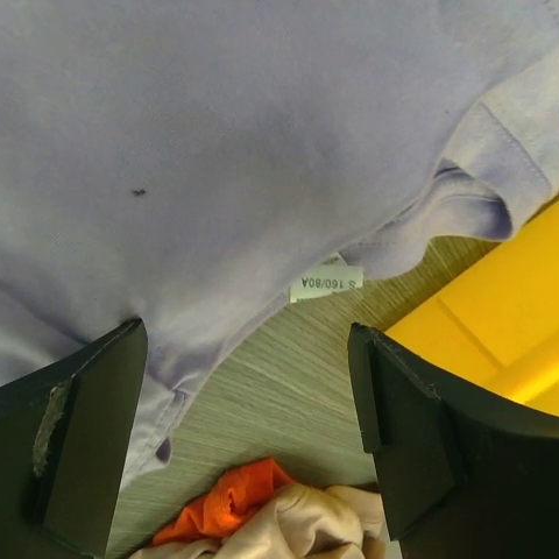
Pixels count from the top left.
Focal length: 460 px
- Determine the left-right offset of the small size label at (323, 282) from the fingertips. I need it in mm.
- 25 millimeters to the right
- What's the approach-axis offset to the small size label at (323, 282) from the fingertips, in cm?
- around 1.7 centimeters
